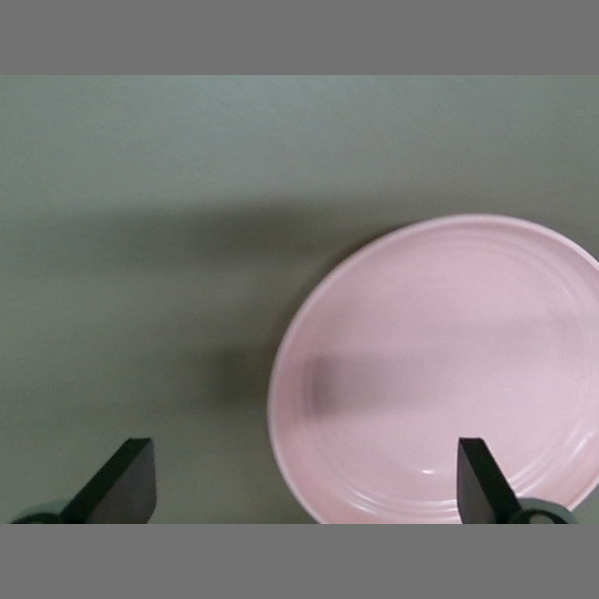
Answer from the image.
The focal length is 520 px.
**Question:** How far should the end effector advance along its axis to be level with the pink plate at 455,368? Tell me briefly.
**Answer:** 0.12m.

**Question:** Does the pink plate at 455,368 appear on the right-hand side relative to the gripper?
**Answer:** Yes

